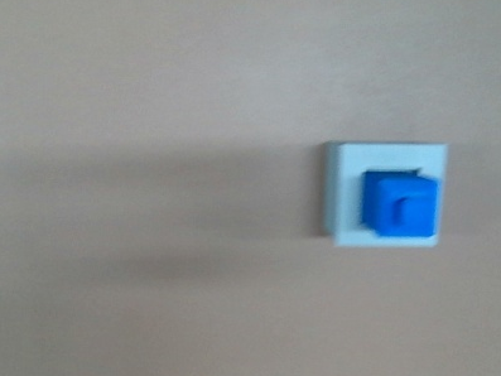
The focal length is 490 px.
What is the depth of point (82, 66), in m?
0.480
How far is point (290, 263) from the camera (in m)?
0.527
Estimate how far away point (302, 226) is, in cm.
51.7
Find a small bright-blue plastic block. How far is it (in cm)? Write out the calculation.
Location: (398, 198)
Edges: (362, 203), (435, 205)
Apparent span = √((435 - 362)² + (205 - 203)²) = 73 px
Real span ≈ 6.2 cm
Depth = focal length · real span / apparent span = 490 · 6.2 / 73 = 41.6 cm
